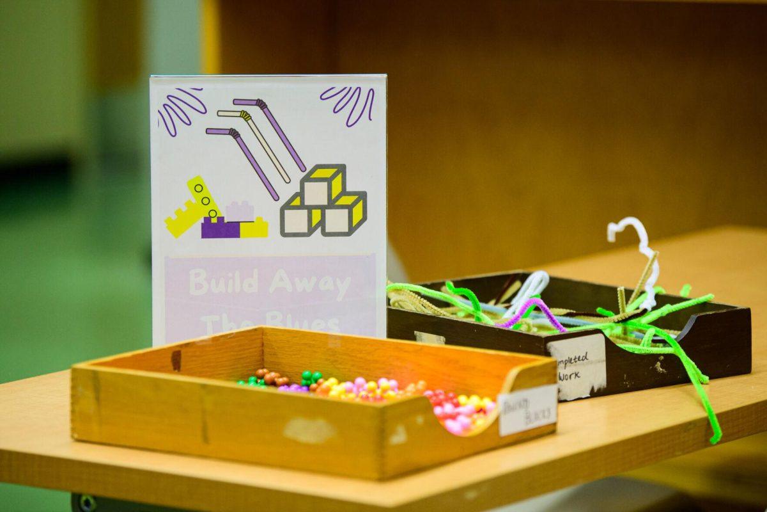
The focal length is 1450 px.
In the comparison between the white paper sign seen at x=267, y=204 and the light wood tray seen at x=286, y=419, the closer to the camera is the light wood tray.
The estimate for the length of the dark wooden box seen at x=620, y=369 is 0.34 meters.
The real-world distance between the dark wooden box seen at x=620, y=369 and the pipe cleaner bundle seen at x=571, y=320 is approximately 0.11 meters.
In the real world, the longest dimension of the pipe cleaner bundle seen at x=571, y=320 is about 0.32 meters.
